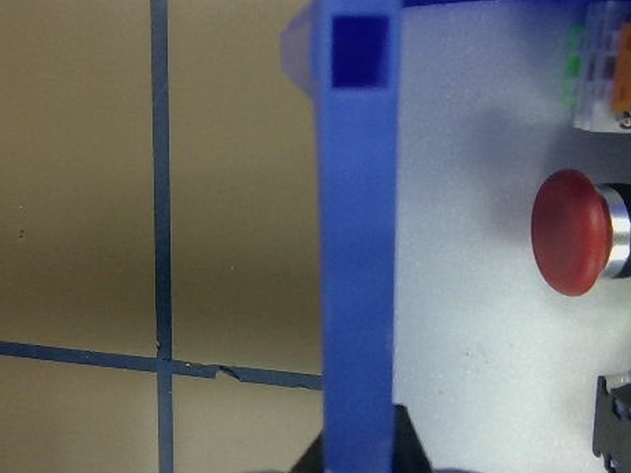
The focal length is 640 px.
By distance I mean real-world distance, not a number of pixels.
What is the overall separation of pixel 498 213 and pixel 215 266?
0.21 m

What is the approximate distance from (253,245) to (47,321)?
0.15m

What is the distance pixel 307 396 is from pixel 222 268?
0.317 ft

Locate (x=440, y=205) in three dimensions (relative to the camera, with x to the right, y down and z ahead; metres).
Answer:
(0.044, -0.011, 0.222)

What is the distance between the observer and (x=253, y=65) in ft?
1.19

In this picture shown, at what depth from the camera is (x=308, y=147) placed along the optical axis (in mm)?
368

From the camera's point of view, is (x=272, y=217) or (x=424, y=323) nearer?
(x=424, y=323)

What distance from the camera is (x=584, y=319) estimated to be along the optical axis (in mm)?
228

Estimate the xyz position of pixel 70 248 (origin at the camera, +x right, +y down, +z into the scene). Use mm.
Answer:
(-156, 7, 406)

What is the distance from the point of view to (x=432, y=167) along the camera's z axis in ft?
0.72

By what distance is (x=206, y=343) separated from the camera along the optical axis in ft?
1.33

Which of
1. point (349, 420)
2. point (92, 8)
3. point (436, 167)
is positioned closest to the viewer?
point (349, 420)

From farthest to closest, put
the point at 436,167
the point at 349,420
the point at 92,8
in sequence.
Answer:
the point at 92,8
the point at 436,167
the point at 349,420

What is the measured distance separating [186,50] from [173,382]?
0.21 metres

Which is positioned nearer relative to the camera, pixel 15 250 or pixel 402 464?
pixel 402 464

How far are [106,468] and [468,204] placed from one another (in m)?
0.34

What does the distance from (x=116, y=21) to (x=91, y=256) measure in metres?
0.14

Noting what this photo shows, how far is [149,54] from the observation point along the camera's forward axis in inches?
14.58

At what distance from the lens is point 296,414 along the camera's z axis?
406 millimetres

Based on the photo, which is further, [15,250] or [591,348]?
[15,250]

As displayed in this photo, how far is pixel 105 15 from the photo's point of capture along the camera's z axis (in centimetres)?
36.9

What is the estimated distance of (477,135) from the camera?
21.6 centimetres

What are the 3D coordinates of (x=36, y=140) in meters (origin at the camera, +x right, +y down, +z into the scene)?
(-0.173, -0.059, 0.394)
